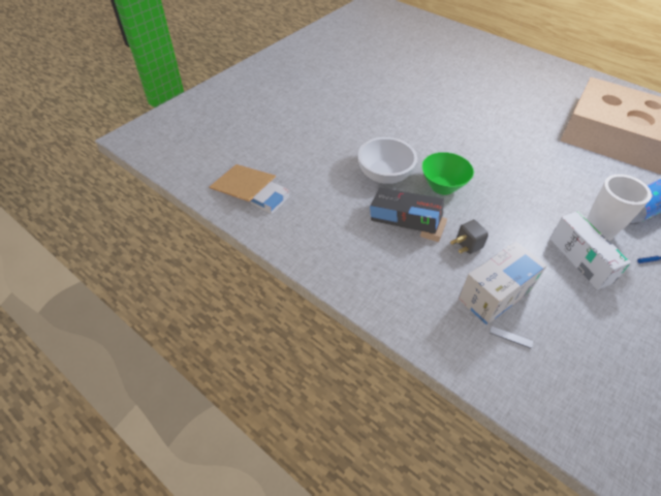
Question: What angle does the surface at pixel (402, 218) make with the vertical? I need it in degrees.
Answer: 0

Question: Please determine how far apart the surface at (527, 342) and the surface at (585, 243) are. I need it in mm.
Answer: 196

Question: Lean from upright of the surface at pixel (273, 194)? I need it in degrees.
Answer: 89

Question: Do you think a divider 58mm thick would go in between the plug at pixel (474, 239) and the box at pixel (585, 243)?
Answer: Yes

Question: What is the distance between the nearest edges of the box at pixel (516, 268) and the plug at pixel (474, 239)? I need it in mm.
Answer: 43

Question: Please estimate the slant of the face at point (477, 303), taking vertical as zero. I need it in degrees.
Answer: 0

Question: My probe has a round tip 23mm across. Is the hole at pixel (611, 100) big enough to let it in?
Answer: Yes

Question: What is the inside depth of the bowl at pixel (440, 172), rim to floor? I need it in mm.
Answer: 41

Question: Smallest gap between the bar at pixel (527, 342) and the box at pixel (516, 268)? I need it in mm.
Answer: 6

